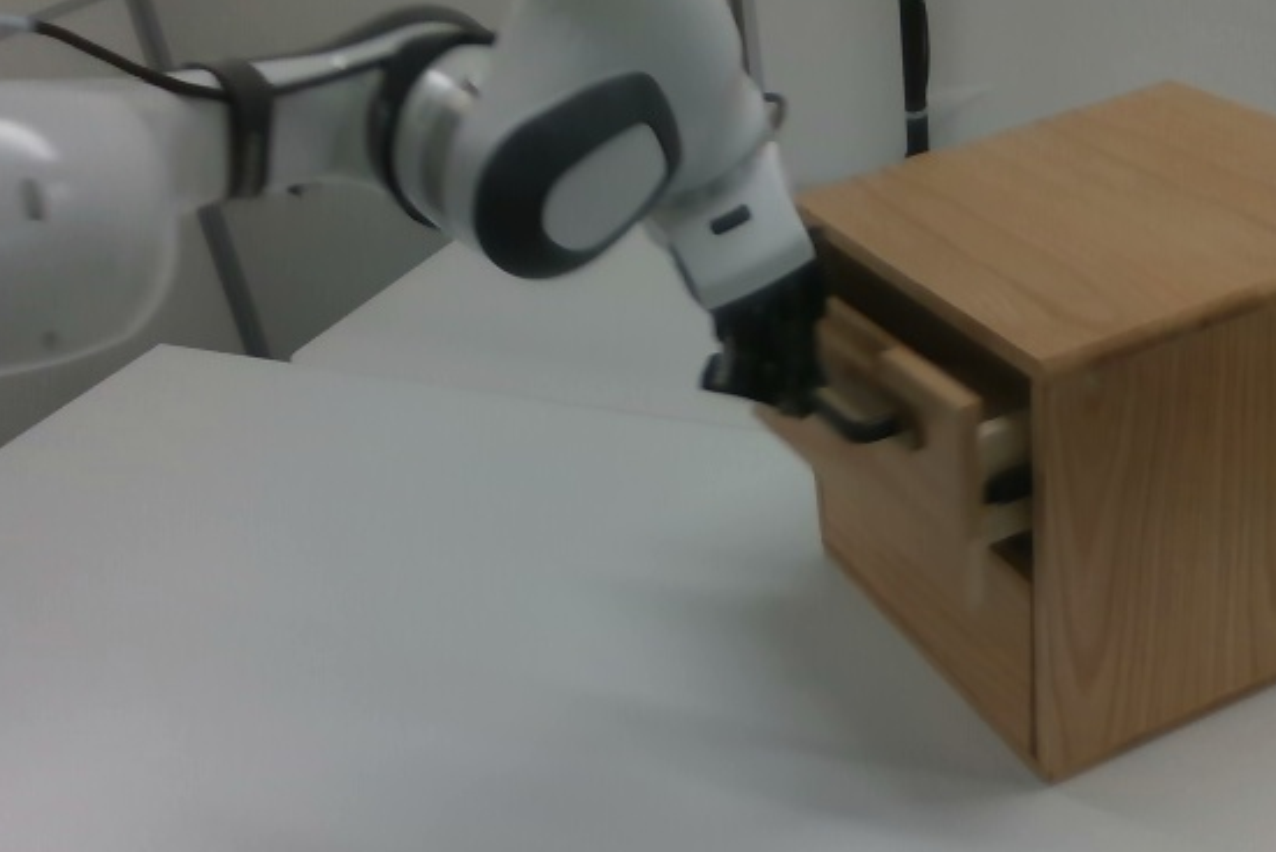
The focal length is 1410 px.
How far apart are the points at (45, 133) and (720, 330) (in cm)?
40.2
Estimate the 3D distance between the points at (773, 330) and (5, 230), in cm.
44.5
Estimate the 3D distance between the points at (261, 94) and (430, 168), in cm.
8.5
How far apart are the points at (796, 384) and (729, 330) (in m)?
0.08
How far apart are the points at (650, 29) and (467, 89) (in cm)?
9.0
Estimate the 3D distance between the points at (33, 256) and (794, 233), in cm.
35.6
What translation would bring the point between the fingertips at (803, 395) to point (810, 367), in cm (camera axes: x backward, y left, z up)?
1.3, -0.4, 1.7
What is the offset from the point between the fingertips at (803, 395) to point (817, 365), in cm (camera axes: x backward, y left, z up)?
1.6, -0.8, 1.8
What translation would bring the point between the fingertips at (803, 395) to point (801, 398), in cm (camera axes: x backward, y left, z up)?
2.7, 0.3, -0.3
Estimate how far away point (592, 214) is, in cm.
66.0
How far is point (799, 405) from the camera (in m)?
0.90
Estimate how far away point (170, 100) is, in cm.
61.0
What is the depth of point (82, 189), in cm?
50.8
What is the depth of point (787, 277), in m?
0.80
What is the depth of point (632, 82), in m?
0.65
